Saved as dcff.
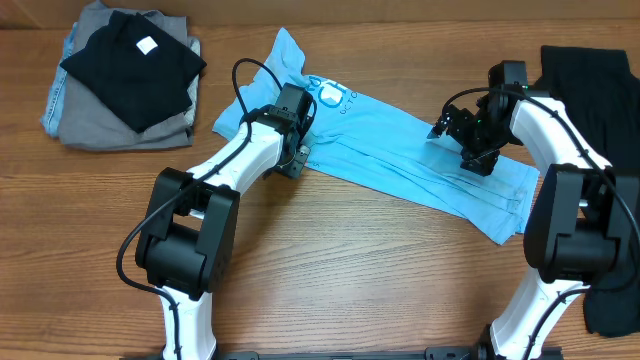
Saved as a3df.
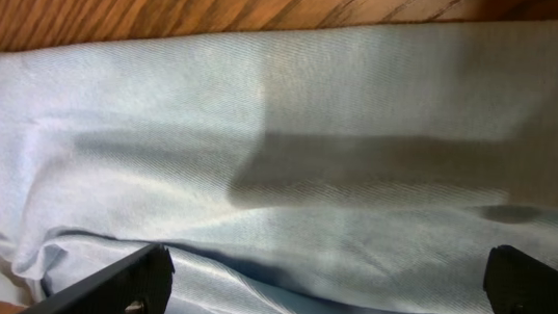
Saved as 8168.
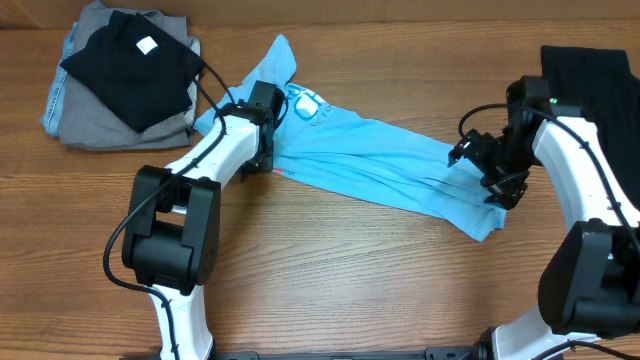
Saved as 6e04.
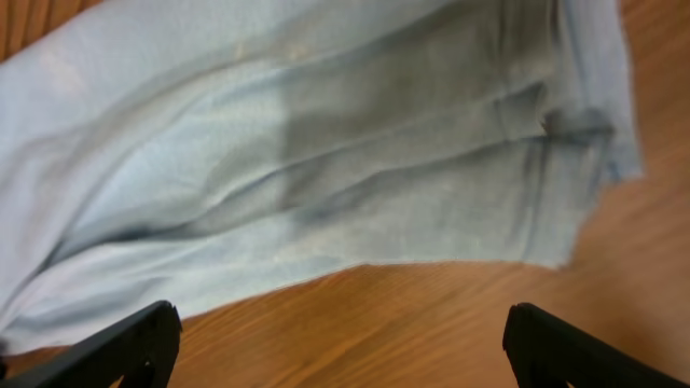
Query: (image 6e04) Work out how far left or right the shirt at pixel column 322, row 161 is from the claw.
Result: 10 millimeters to the left
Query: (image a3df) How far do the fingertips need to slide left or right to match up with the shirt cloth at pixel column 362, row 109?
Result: 11 millimeters to the right
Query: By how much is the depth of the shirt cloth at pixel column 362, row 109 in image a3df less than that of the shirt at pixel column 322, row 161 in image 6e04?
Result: 61 millimeters
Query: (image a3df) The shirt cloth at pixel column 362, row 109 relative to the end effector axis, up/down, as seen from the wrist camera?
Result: 34 millimeters up
